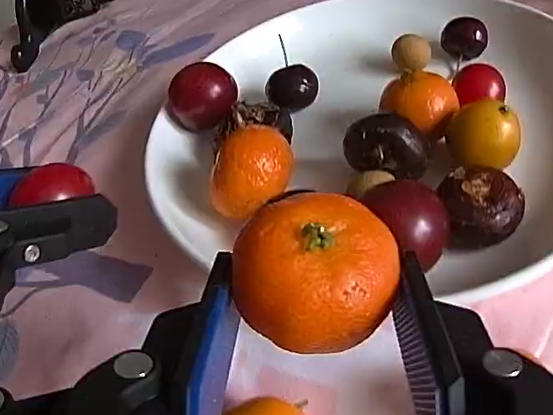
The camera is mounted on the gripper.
- If the tangerine seen at x=315, y=260 is dragged toward the small red fruit seen at x=54, y=181, which side of the tangerine seen at x=315, y=260 trails, right or left?
- right
- Sweeping a vertical line from the image's left edge toward its right, would it reach the tangerine seen at x=315, y=260 before the small red fruit seen at x=54, y=181?
- no
